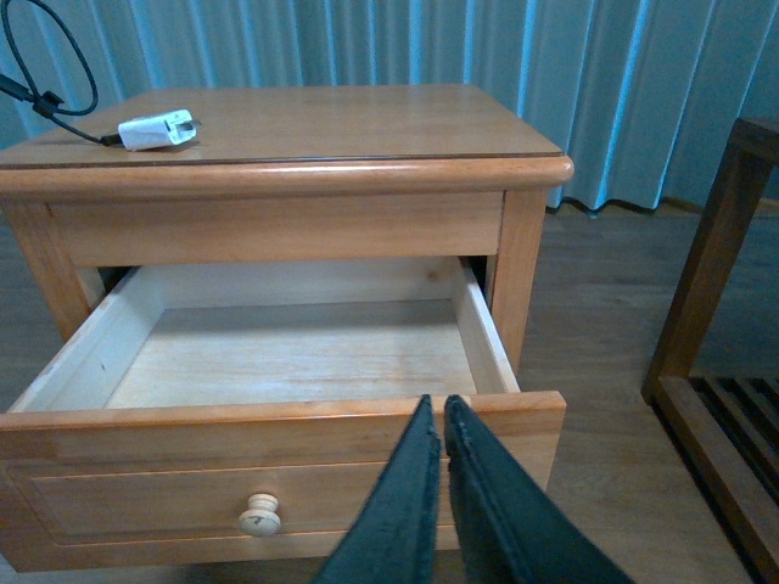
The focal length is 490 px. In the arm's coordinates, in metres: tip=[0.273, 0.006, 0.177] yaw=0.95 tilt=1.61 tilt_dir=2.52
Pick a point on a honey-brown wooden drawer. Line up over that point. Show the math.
Honey-brown wooden drawer: at (280, 481)
Where the gripper would land: below the picture
Gap right in the picture ~ -0.082 m
Gap up in the picture ~ 0.133 m
Picture right, in the arm's axes = (cos(yaw), sin(yaw)) = (cos(0.95), sin(0.95)) = (0.582, 0.813)
Picture up, in the arm's axes = (-sin(yaw), cos(yaw)) = (-0.813, 0.582)
Move = gap right * picture right + gap up * picture up = -0.082 * (0.582, 0.813) + 0.133 * (-0.813, 0.582) = (-0.156, 0.011) m
Goal = tip + move = (0.273, 0.006) + (-0.156, 0.011) = (0.117, 0.017) m
Distance to move = sqrt((-0.156)**2 + 0.011**2) = 0.156 m
Lined up already (within 0.02 m)? 0.156 >= 0.02, so no
